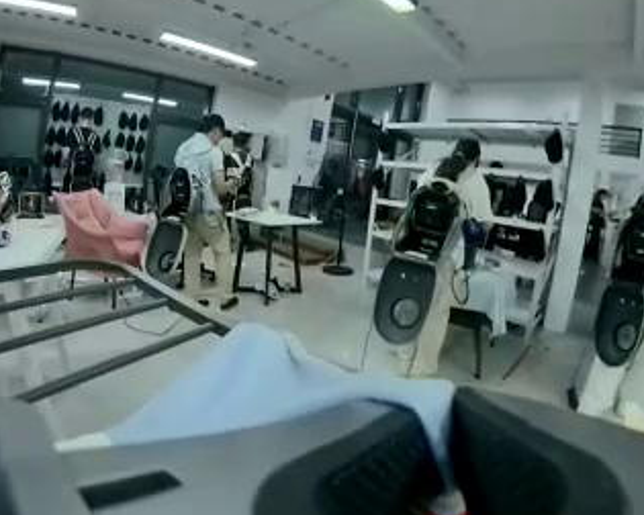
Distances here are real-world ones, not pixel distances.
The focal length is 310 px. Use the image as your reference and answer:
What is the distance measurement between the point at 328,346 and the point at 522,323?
1606mm

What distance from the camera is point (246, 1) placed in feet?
9.374

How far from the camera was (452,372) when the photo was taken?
5.943 ft

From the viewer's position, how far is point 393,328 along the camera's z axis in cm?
155.4

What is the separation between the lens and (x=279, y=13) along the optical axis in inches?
118.81

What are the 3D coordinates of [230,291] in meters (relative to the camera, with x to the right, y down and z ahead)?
(-0.840, 0.302, 3.004)

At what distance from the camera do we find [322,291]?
3.436 m

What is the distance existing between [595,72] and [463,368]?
115.07 inches

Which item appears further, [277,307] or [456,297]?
[277,307]

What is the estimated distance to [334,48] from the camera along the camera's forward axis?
12.006 ft

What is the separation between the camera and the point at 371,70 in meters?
3.994

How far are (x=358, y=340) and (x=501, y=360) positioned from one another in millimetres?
1086

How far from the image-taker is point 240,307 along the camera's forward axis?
9.502 feet

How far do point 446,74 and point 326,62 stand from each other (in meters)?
1.910

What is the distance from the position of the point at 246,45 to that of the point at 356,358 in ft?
14.153

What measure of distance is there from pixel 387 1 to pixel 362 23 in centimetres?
121.3

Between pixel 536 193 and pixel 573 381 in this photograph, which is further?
pixel 536 193

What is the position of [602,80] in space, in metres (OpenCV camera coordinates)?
(2.359, -1.675, 1.719)

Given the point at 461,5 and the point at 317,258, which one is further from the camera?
the point at 317,258

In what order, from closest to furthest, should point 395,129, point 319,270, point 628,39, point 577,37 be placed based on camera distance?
1. point 628,39
2. point 577,37
3. point 395,129
4. point 319,270

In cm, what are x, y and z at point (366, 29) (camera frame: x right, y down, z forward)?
(29.5, -251.2, 298.7)

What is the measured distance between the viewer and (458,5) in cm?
205.4

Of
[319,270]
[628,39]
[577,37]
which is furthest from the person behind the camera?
[319,270]
